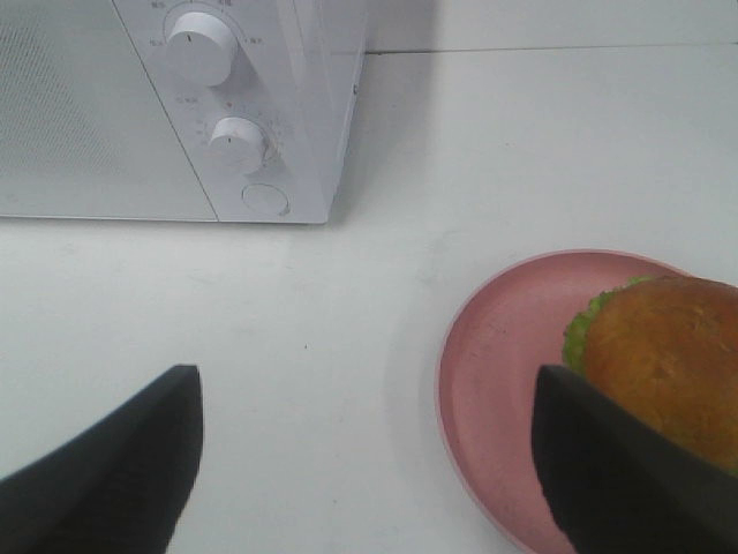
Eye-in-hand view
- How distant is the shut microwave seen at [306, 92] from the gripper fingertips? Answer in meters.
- Roughly 0.293 meters.
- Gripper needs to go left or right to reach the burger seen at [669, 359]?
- Right!
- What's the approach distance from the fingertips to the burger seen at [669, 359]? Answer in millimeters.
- It's 136 millimeters.
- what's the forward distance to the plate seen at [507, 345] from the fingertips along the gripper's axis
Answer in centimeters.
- The plate seen at [507, 345]: 24.0 centimeters.
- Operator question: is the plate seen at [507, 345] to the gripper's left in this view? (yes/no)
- no
